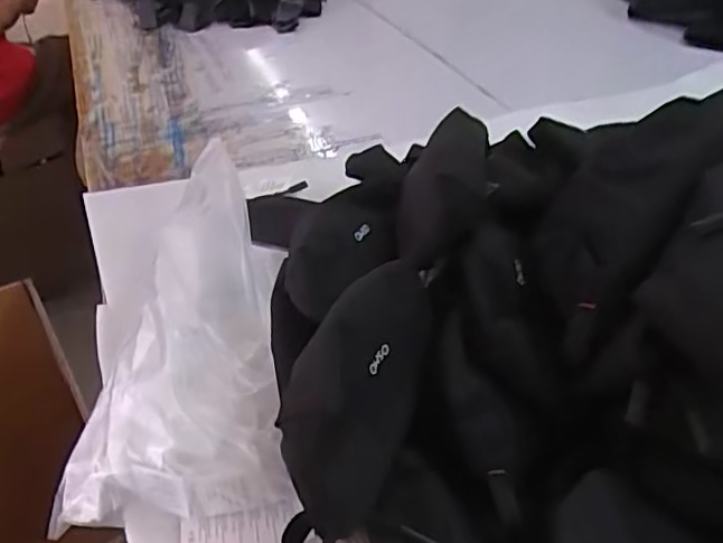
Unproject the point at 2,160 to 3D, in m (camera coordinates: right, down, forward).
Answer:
(-0.892, -0.276, 1.636)

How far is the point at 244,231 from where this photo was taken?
61.3 cm

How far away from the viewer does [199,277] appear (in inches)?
22.22

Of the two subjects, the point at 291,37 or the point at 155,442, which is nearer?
the point at 155,442

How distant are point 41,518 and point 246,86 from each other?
802 millimetres

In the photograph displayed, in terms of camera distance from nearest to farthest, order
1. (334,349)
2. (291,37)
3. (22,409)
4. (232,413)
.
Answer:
(334,349)
(232,413)
(22,409)
(291,37)

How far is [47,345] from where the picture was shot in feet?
3.263

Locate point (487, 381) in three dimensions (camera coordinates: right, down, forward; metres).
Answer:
(0.082, 0.071, 0.432)

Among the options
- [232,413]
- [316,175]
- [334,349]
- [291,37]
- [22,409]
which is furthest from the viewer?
[291,37]

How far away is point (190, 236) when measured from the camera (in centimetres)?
61.2

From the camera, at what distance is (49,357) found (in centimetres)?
100.4

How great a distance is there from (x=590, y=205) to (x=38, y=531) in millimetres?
1083

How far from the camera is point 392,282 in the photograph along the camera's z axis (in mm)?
458

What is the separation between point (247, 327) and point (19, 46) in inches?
57.68

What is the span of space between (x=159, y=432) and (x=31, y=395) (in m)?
0.706

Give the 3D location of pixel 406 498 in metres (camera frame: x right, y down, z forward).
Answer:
(0.028, 0.140, 0.408)

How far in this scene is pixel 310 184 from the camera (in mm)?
790

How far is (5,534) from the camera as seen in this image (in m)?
1.111

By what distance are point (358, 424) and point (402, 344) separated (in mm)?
63

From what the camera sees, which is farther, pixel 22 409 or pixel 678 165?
pixel 22 409

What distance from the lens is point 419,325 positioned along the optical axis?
0.449m

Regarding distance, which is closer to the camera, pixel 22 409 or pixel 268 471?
pixel 268 471

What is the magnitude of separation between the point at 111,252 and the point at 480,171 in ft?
1.264
